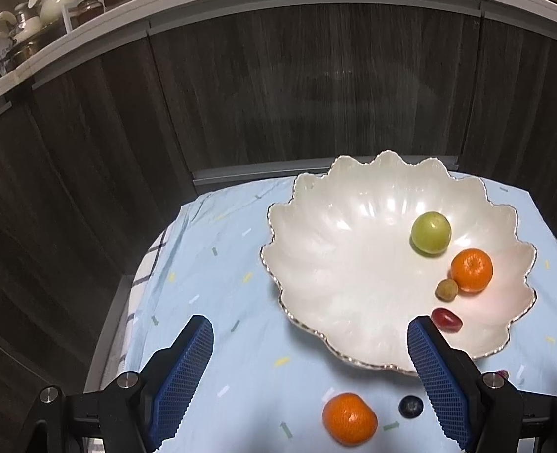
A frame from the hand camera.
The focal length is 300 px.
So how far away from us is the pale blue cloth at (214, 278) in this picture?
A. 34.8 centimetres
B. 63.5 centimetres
A
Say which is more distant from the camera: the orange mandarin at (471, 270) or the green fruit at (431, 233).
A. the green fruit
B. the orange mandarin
A
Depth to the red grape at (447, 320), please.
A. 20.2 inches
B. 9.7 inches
B
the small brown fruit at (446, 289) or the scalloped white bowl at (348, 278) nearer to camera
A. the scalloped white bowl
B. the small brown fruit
B
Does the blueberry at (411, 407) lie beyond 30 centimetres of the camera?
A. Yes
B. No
B
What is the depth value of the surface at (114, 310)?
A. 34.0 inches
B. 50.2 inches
A
